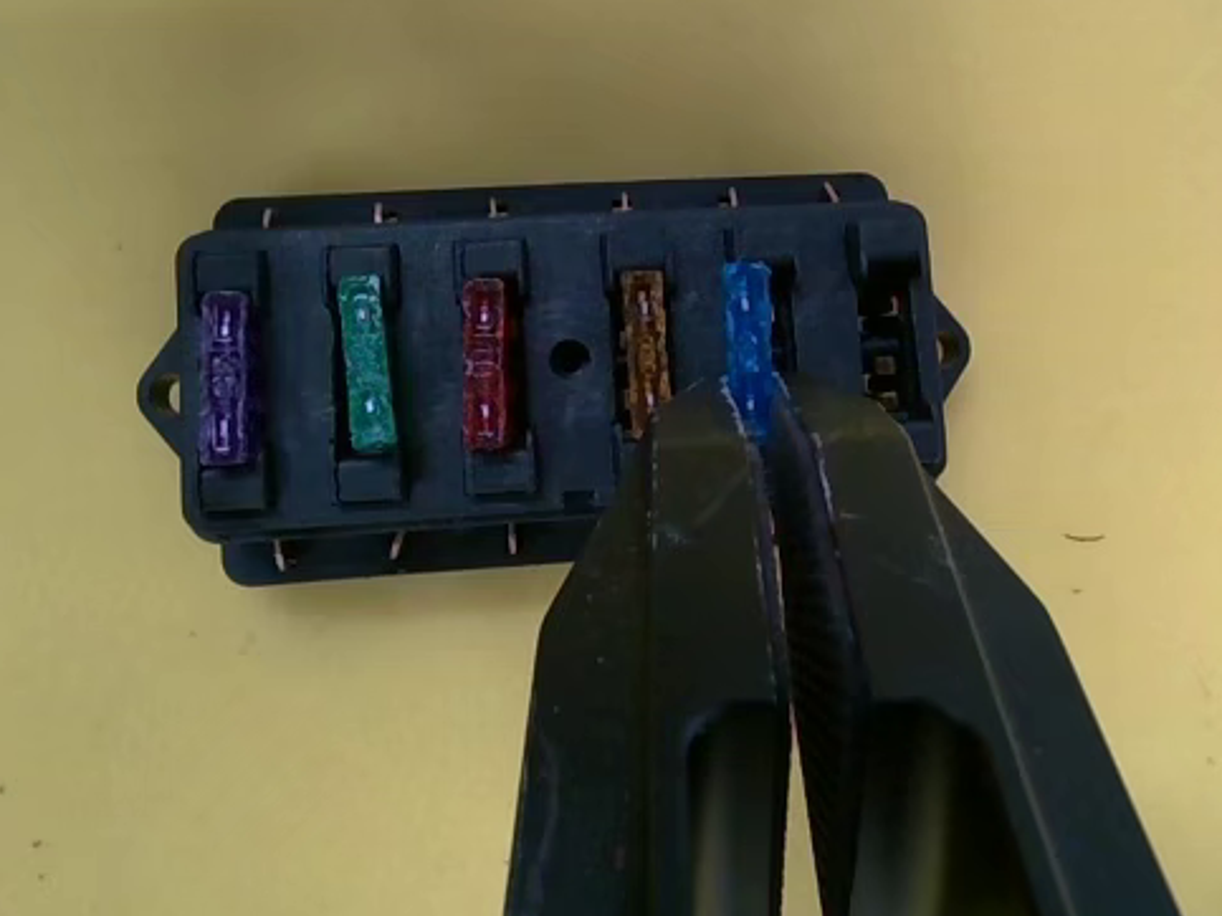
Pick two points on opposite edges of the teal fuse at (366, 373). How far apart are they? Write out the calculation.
True size ≈ 2.1 cm
Endpoints: (357, 274), (374, 450)
Size in pixels = sqrt((374 - 357)^2 + (450 - 274)^2) = 177 px
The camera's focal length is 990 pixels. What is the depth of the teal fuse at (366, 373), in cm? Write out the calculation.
Depth = focal length * true size / size in pixels = 990 * 2.1 / 177 = 11.7 cm
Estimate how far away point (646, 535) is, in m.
0.071
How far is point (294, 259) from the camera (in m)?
0.118
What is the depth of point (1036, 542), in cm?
14.6
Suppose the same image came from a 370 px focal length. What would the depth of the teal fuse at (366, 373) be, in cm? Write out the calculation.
Depth = focal length * true size / size in pixels = 370 * 2.1 / 177 = 4.4 cm
